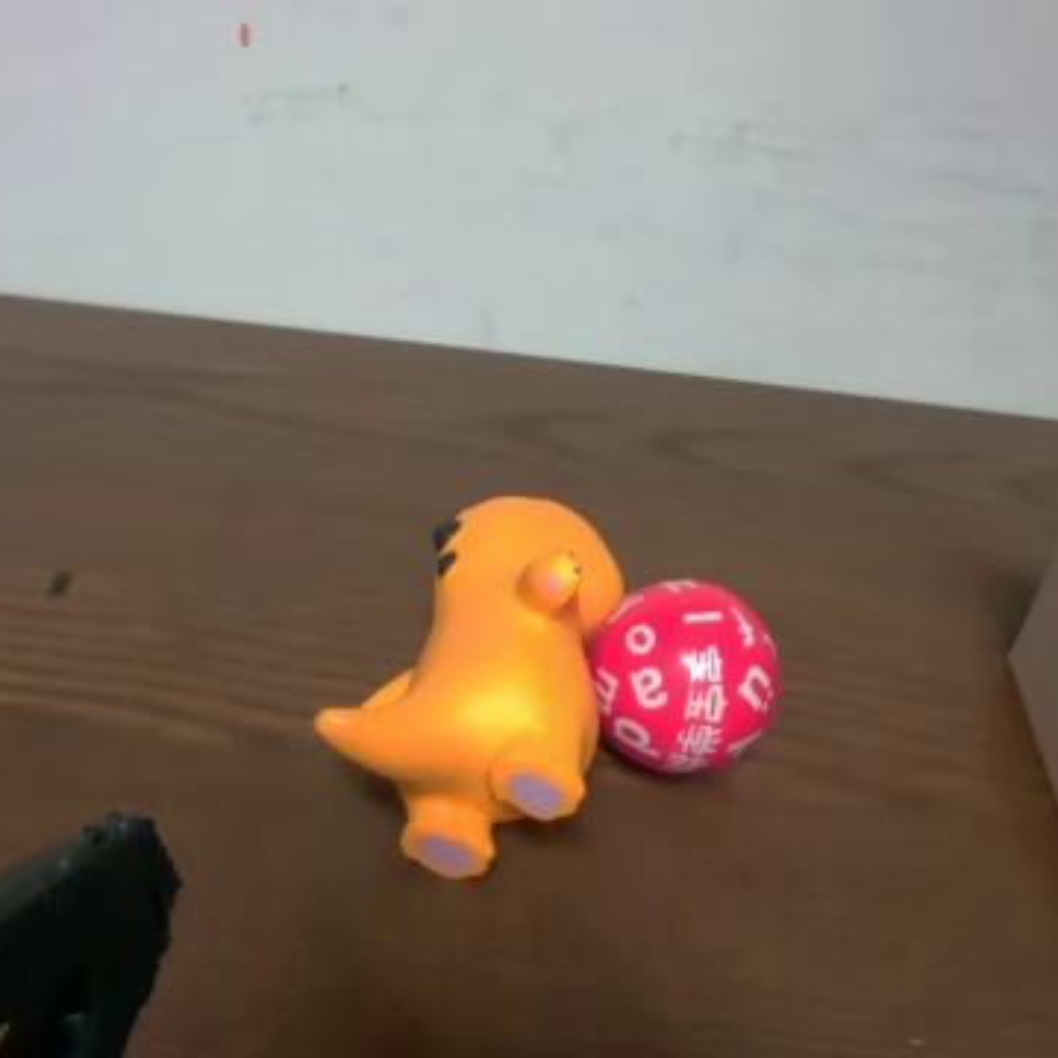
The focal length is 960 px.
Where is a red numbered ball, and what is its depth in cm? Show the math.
Position in the image: (686, 659)
Opposite edges: (684, 583), (684, 771)
Size in pixels = 771 - 583 = 188 px
Actual size ~ 5.9 cm
Distance = focal length * actual size / size in pixels = 960 * 5.9 / 188 = 30.1 cm
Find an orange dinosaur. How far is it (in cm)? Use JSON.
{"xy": [474, 730], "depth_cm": 25.4}
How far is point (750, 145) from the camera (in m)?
0.538
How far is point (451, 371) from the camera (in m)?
0.581
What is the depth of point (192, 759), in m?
0.308
